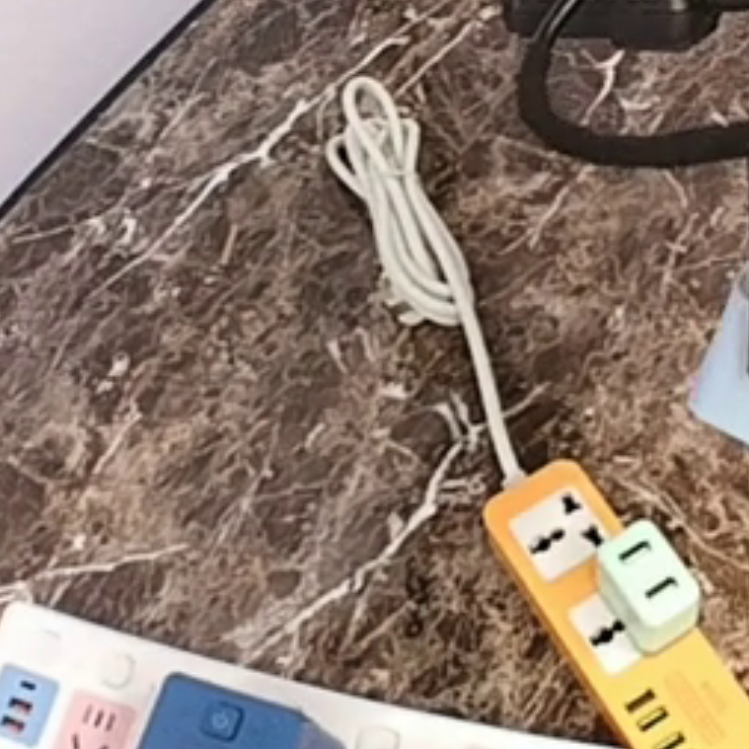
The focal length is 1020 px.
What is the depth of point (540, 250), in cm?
55.7
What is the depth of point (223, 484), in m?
0.507
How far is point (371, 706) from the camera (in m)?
0.391
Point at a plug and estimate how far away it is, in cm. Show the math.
Location: (646, 584)
Opposite edges: (614, 610), (682, 562)
Size in pixels = √((682 - 614)² + (610 - 562)²) = 83 px
Physical size ≈ 3.1 cm
Distance = focal length × physical size / size in pixels = 1020 × 3.1 / 83 = 38.1 cm
